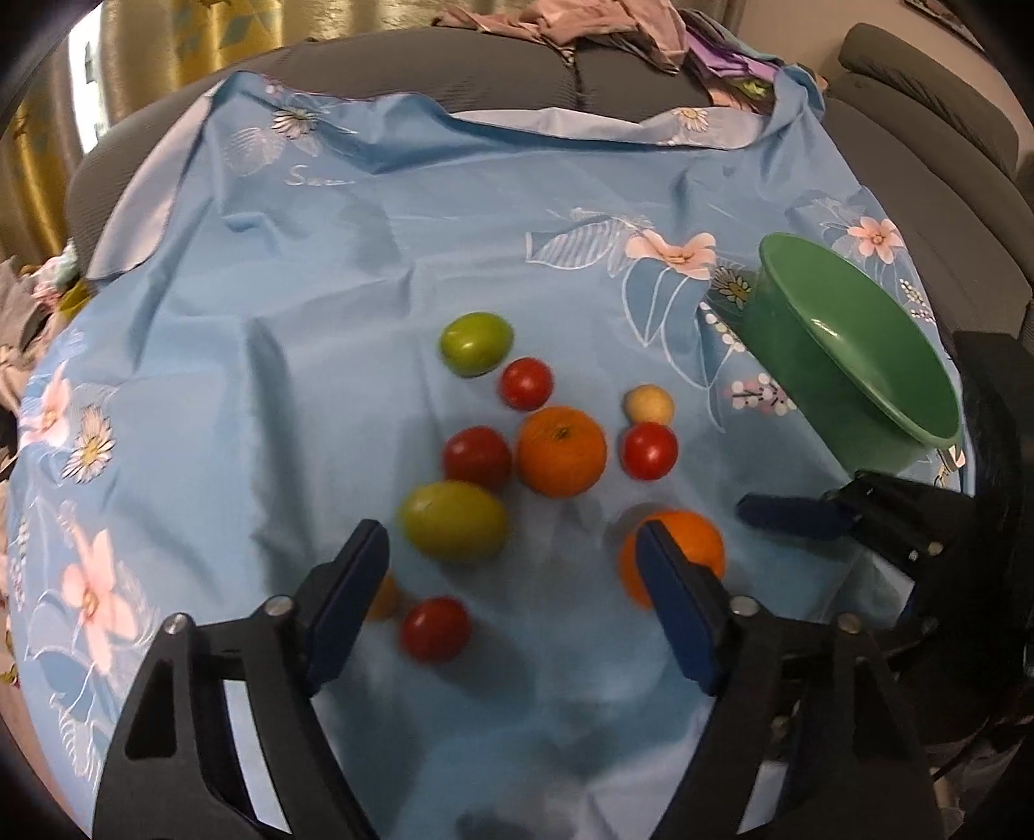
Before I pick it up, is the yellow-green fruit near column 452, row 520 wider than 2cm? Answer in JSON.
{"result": true}
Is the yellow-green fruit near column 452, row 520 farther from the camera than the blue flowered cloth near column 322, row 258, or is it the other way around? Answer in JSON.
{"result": "blue flowered cloth"}
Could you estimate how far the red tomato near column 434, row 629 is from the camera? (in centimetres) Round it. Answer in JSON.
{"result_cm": 13}
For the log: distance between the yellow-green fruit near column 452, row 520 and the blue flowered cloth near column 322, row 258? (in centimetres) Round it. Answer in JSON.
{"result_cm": 20}
